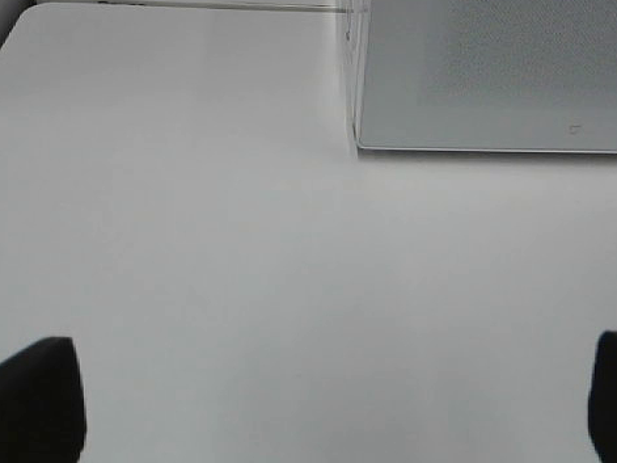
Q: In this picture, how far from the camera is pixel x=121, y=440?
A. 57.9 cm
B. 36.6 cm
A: B
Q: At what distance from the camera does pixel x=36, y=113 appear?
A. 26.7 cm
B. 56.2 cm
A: B
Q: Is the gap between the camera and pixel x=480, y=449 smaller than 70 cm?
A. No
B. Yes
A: B
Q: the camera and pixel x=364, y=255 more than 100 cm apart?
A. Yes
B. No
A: B
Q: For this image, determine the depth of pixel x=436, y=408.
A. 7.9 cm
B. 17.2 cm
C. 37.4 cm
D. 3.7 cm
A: C
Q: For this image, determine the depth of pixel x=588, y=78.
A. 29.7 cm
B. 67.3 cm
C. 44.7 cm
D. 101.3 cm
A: C
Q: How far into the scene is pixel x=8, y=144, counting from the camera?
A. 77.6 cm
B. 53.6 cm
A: B
